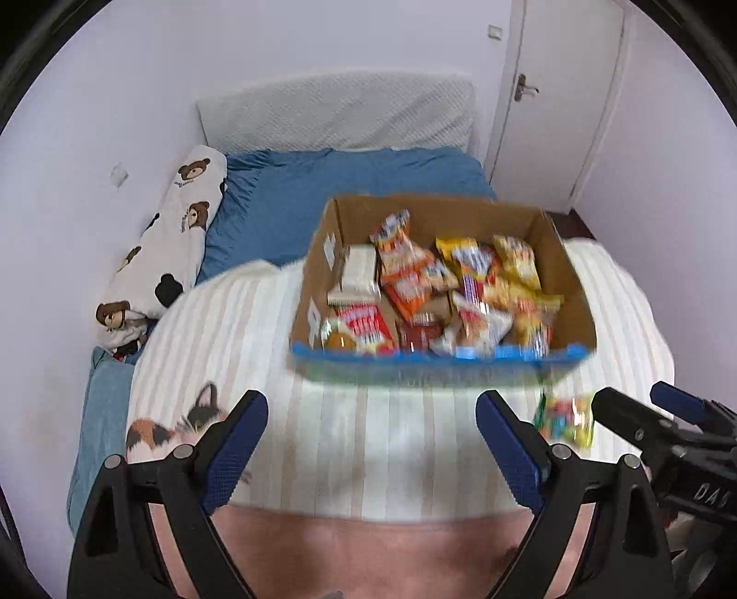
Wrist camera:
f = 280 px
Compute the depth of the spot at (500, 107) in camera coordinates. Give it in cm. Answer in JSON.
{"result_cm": 118.6}
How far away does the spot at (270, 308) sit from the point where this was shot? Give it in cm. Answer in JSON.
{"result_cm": 38.6}
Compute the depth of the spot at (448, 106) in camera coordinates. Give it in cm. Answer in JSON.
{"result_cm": 116.4}
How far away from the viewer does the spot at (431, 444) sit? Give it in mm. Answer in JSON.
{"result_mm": 295}
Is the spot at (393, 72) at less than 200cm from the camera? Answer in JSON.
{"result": true}
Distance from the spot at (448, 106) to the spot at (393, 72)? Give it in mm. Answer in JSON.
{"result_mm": 350}
